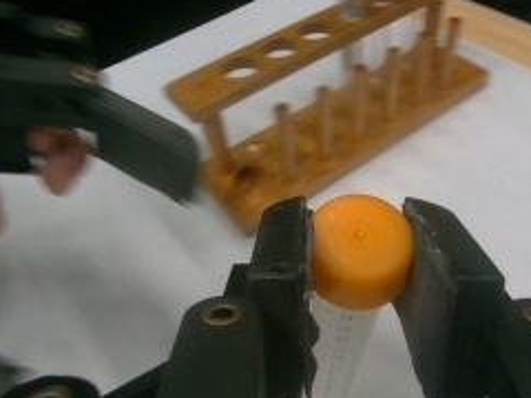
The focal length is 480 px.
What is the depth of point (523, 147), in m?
0.349
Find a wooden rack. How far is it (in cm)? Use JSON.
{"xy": [328, 135], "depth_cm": 31.4}
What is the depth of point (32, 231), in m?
0.330
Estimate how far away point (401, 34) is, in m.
0.473
